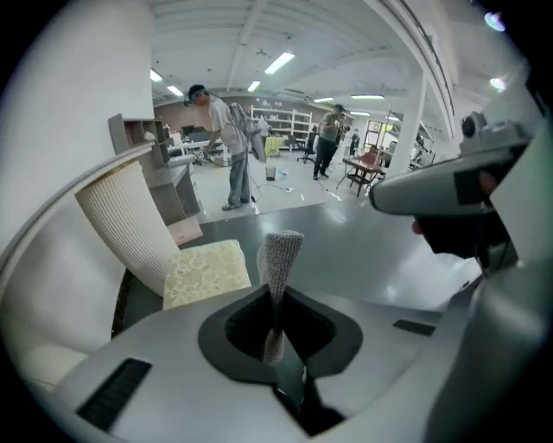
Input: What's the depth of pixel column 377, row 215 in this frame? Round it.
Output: Approximately 1.39 m.
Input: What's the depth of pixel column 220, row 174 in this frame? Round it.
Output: Approximately 3.01 m.
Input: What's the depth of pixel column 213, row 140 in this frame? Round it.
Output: Approximately 1.24 m.
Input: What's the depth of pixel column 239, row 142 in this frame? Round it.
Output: Approximately 1.34 m.
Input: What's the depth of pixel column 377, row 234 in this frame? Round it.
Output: Approximately 1.12 m.
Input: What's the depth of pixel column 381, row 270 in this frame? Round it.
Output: Approximately 0.79 m.
